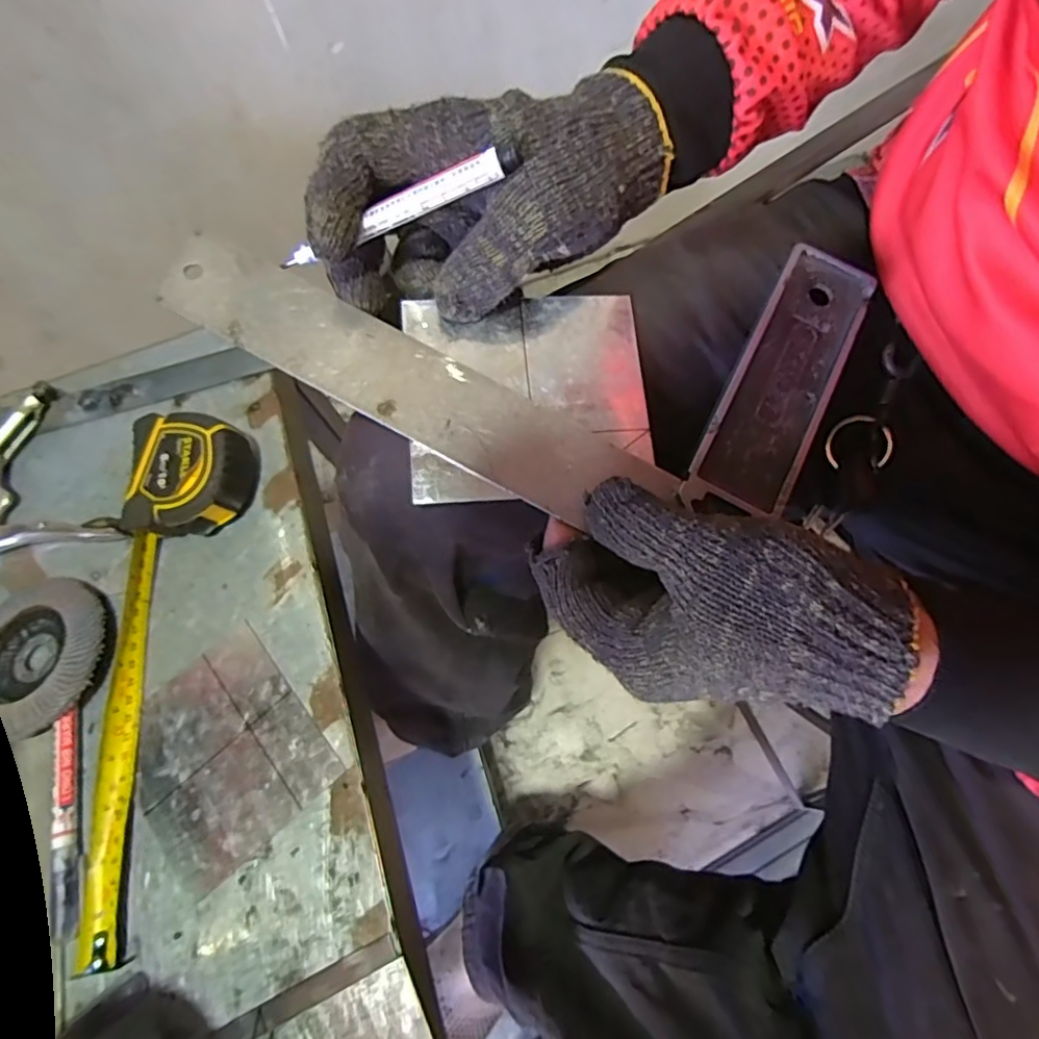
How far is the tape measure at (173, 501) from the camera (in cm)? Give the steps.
Opposite edges: (202, 414), (102, 971)
True size ≈ 31.8 cm
Apparent size = √((202 - 102)² + (971 - 414)²) = 566 px
Focal length ≈ 600 px
Depth = focal length × true size / apparent size = 600 × 31.8 / 566 = 33.7 cm
